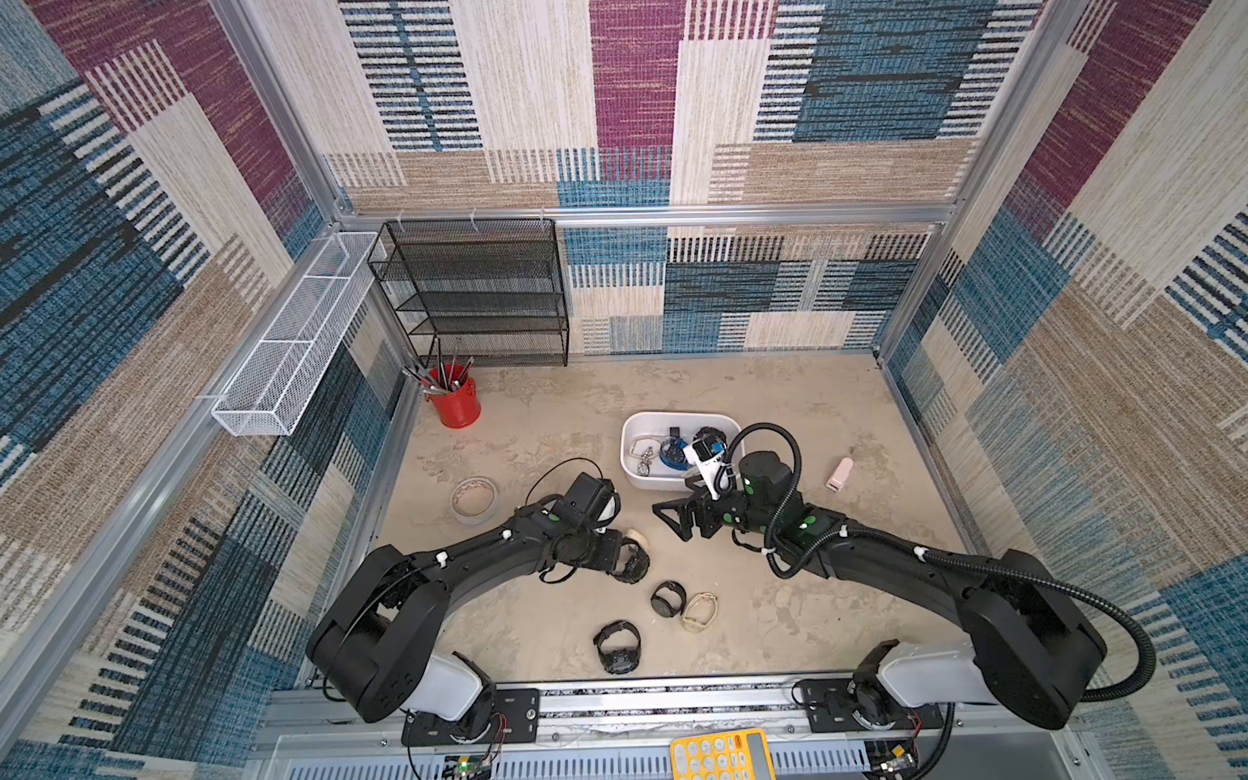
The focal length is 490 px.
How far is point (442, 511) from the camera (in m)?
0.97
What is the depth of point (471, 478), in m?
1.01
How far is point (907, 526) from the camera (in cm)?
94.1
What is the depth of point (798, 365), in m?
1.22
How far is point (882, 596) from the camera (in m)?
0.86
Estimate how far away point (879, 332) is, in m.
1.22
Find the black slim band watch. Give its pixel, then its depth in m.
(669, 599), 0.856 m
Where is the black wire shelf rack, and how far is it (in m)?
(508, 304), 1.155 m
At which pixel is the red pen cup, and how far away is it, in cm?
(459, 407), 109.6 cm
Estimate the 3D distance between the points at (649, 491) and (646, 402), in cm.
23.4
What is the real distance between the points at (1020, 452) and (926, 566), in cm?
50.1
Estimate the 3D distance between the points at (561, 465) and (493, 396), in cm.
36.5
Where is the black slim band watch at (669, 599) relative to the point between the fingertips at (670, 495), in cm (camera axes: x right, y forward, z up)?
-0.1, 2.1, -18.4
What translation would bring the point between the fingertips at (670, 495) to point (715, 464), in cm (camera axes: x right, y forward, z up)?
6.1, -9.2, 6.4
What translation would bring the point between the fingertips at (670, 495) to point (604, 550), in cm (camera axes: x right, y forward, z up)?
-11.0, -4.0, -8.1
